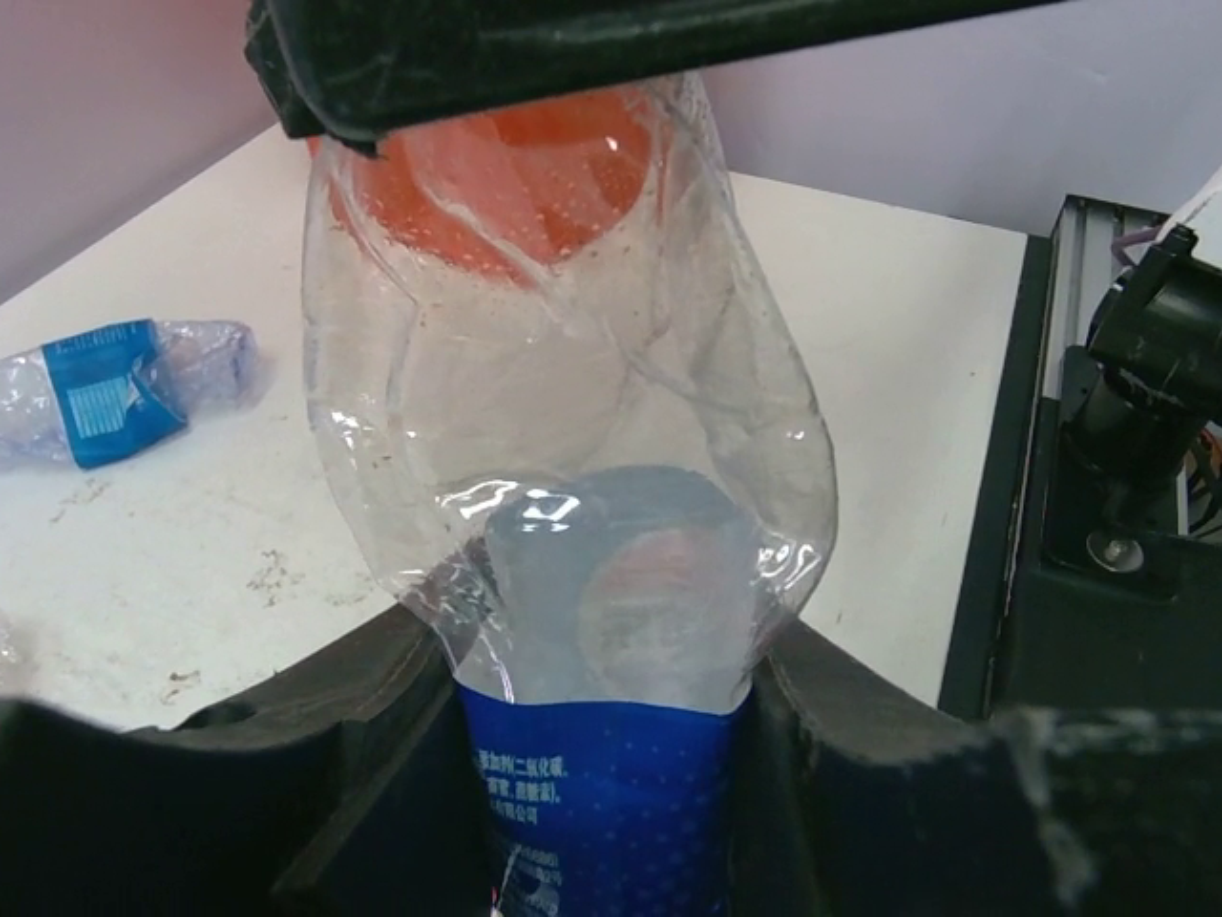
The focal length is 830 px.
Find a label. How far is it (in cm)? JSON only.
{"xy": [117, 409], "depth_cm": 50.8}
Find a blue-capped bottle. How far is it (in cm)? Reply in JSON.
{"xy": [562, 405], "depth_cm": 10.9}
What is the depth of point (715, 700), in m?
0.099
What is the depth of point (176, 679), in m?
0.410
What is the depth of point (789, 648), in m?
0.095
